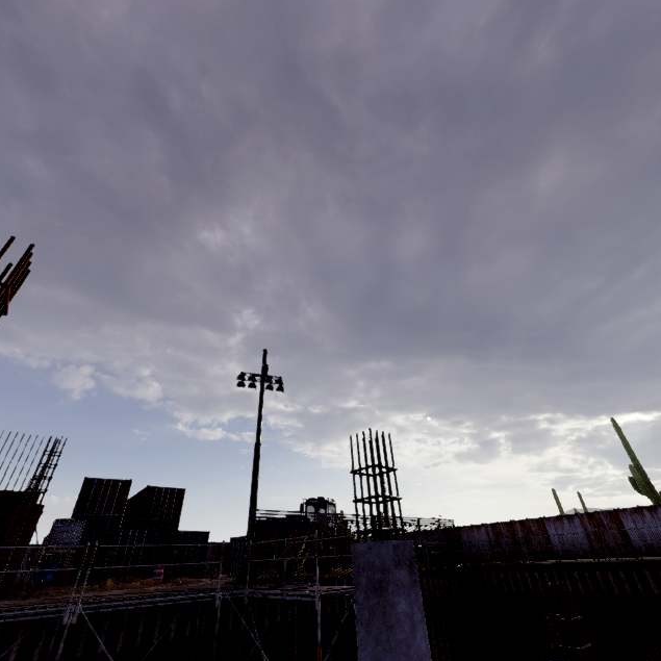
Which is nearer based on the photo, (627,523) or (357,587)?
(357,587)

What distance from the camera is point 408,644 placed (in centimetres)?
379

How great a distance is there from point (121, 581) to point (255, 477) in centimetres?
789

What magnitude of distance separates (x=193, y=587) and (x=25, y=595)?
575 cm

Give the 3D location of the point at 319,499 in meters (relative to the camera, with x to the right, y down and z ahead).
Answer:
(-0.82, 11.89, 23.19)

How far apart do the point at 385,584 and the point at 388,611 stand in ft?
0.82

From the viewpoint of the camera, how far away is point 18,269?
307 cm

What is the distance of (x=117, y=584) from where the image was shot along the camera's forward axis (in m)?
15.6

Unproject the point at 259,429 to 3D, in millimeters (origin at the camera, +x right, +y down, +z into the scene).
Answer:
(-3763, 5327, 17595)

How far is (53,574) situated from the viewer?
14.8 meters

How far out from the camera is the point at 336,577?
52.1 feet

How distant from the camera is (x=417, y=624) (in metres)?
4.00

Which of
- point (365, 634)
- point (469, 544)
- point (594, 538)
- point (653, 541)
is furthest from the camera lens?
point (469, 544)

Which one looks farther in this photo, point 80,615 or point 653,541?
point 653,541

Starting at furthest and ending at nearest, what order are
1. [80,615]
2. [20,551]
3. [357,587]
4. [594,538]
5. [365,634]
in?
[594,538], [20,551], [80,615], [357,587], [365,634]

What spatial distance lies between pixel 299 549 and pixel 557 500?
140 ft

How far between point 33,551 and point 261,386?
739 inches

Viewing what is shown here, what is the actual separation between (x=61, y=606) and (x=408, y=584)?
9.70m

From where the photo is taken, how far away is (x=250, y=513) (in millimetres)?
14632

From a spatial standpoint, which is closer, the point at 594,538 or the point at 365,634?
the point at 365,634

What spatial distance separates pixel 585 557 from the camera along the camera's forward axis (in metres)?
18.9

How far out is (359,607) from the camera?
13.7 feet

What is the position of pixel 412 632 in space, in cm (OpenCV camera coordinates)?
(96, 357, 390)
